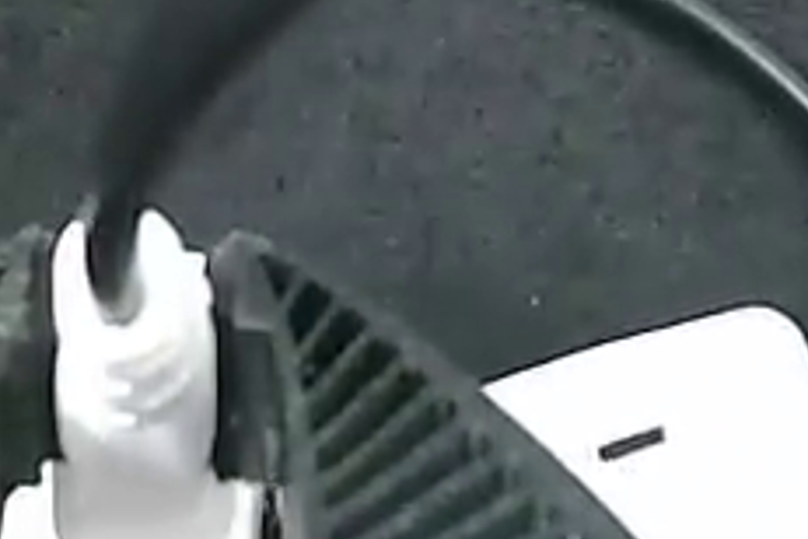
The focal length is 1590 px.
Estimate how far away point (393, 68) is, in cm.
16.7
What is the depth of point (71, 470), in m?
0.123
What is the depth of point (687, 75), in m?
0.165
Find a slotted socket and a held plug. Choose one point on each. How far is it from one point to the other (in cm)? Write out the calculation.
Slotted socket: pixel (711, 477), depth ≈ 13.7 cm
Held plug: pixel (103, 393), depth ≈ 11.9 cm
Difference across the image ≈ 5.2 cm
Depth difference = 13.7 - 11.9 = 1.8 cm
Distance = √(difference across the image² + depth difference²) = √(5.2² + 1.8²) = 5.5 cm
